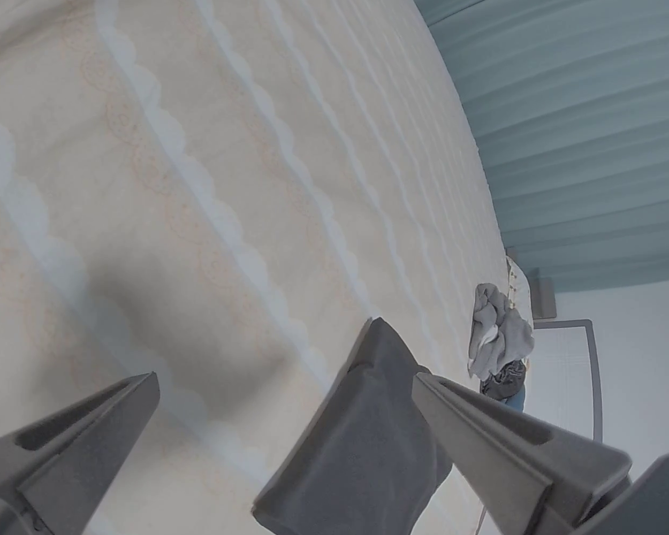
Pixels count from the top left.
the point at (322, 314) further than 30 centimetres from cam
Answer yes or no. -> No
the point at (373, 202) further than 20 centimetres from cam
Answer yes or no. -> Yes
the point at (263, 182) further than 9 centimetres from cam
Answer yes or no. -> Yes
the point at (461, 270) further than 35 centimetres from cam
Answer yes or no. -> Yes
the point at (331, 336) further than 8 centimetres from cam
Answer yes or no. -> Yes
